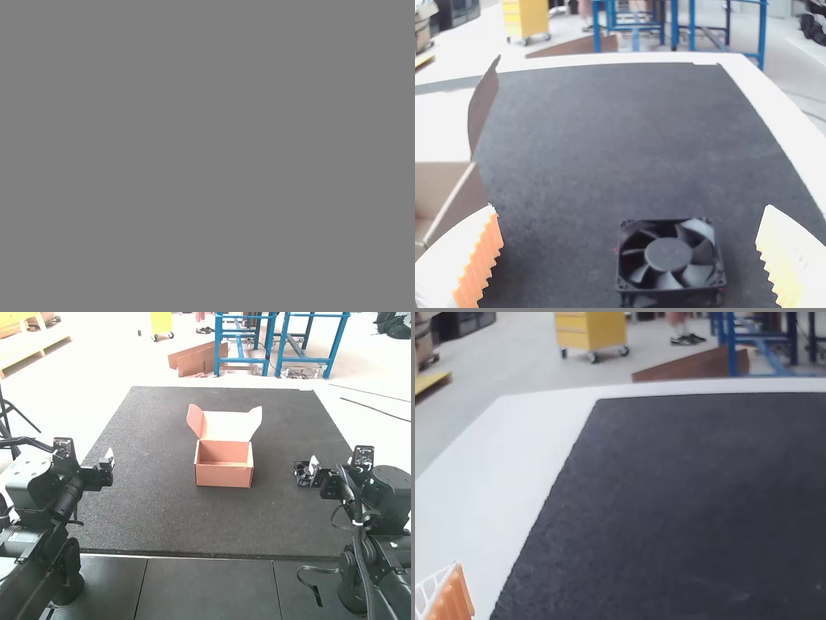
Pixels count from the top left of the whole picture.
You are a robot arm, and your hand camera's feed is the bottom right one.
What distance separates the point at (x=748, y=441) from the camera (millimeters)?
710 mm
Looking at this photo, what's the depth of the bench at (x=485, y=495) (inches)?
25.6 in
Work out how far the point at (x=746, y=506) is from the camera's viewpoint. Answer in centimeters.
54.0 cm
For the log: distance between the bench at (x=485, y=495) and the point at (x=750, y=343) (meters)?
4.181 m
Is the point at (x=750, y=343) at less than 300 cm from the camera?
no
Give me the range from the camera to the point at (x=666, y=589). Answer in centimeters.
42.5 cm
